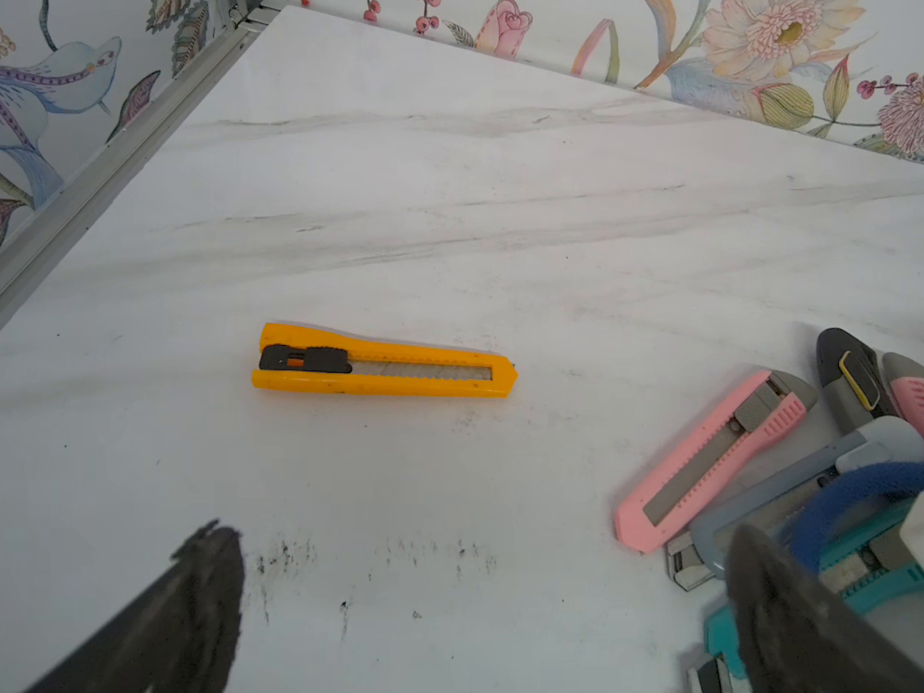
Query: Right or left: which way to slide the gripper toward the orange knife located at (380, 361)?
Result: Left.
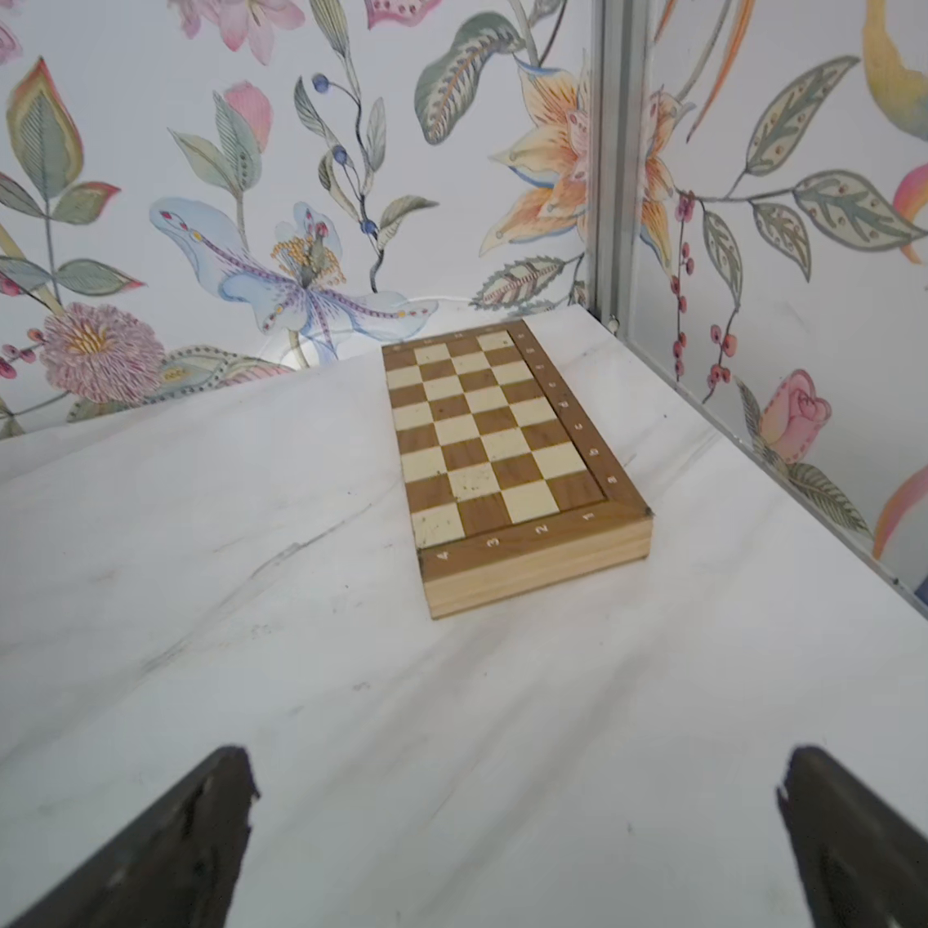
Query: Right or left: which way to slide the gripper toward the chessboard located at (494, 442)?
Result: Left.
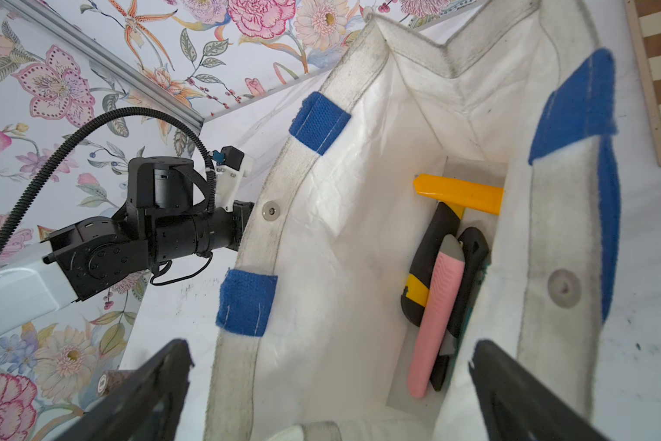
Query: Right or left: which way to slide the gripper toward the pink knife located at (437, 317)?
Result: Right.
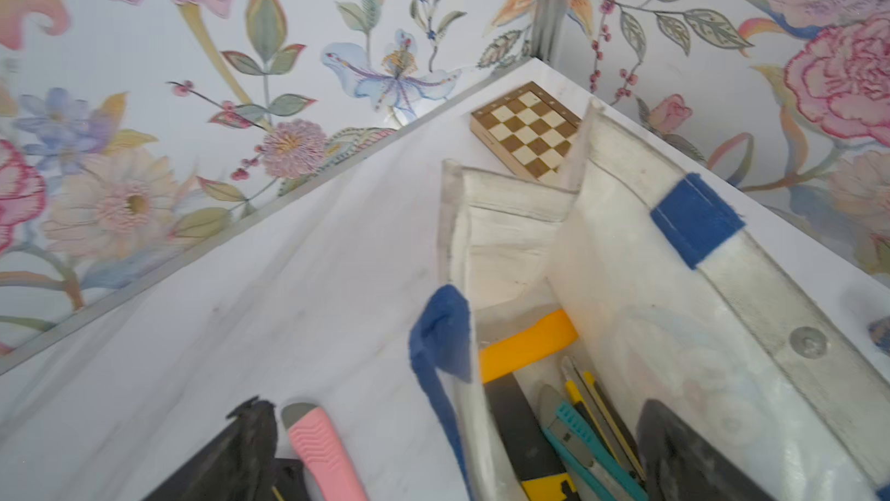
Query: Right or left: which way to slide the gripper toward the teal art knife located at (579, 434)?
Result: Right.
